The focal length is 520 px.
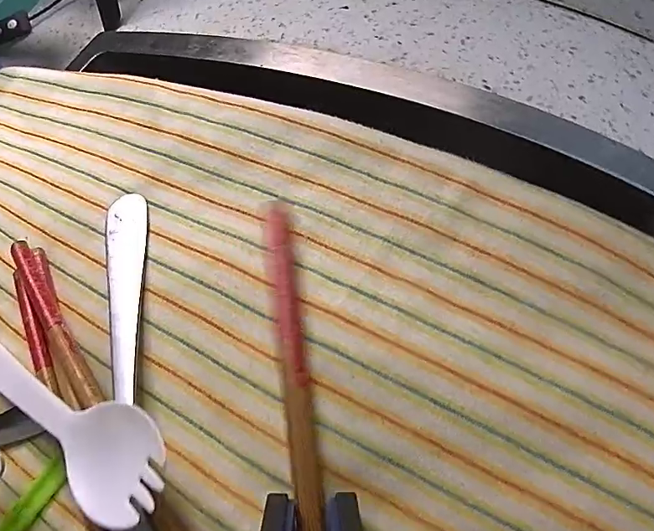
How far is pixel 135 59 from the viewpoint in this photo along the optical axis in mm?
285

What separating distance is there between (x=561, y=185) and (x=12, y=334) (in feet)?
0.71

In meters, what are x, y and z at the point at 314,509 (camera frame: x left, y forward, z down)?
(0.003, 0.116, 0.059)

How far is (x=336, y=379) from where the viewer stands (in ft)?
0.44

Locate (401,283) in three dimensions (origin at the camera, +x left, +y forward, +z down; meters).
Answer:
(-0.021, 0.144, 0.005)

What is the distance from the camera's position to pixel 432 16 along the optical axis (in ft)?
0.84

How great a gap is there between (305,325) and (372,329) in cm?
1.9

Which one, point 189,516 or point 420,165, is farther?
point 420,165

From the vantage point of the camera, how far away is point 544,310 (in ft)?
0.43

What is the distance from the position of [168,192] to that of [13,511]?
123 mm

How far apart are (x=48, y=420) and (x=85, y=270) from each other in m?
0.06

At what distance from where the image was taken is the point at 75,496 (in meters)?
0.12

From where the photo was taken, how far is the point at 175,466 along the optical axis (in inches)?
5.19

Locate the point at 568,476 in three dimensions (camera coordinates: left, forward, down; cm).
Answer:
(-6.1, 11.1, 4.9)

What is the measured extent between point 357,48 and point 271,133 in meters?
0.11

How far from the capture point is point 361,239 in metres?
0.15

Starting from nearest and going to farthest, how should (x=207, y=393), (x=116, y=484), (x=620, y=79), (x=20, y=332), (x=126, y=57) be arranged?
(x=116, y=484), (x=207, y=393), (x=20, y=332), (x=620, y=79), (x=126, y=57)

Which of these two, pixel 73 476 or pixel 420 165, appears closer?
pixel 73 476

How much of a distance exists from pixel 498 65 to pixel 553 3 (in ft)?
0.24

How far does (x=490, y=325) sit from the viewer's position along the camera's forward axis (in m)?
0.13

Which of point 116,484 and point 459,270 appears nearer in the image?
point 116,484

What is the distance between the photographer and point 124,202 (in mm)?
181

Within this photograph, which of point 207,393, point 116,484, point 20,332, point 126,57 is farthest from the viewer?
point 126,57
